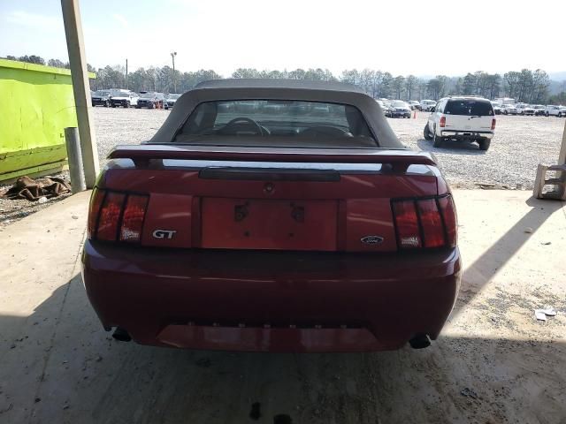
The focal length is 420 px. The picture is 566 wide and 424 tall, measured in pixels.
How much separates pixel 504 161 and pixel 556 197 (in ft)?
18.8

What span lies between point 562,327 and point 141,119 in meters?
24.7

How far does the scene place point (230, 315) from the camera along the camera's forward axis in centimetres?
174

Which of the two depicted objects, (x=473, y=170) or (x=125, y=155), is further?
(x=473, y=170)

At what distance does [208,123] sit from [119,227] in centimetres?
138

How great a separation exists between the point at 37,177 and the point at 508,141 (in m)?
17.3

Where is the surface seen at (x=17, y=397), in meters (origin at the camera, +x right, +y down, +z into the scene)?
(-1.34, 0.94, 2.13)

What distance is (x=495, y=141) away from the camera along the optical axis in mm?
17562

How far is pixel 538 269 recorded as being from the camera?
3.90m

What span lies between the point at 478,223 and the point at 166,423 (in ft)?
14.8

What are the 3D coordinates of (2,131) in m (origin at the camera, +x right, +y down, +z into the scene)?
(-4.30, -1.24, 6.48)

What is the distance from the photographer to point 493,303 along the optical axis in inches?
127

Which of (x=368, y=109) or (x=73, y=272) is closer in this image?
(x=368, y=109)

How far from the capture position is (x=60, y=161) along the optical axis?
8.33 m

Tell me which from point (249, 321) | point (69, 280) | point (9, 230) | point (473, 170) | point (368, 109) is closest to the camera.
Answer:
point (249, 321)

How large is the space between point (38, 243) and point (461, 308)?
13.3ft

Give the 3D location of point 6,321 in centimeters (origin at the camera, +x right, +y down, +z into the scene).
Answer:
(-186, 74, 285)

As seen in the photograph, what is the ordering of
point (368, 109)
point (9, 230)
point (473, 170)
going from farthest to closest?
point (473, 170) > point (9, 230) > point (368, 109)

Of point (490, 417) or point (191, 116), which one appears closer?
point (490, 417)

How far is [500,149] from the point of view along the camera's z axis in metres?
14.7

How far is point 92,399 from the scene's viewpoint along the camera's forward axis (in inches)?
83.4

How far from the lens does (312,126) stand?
3160mm

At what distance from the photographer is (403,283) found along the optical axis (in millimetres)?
1715
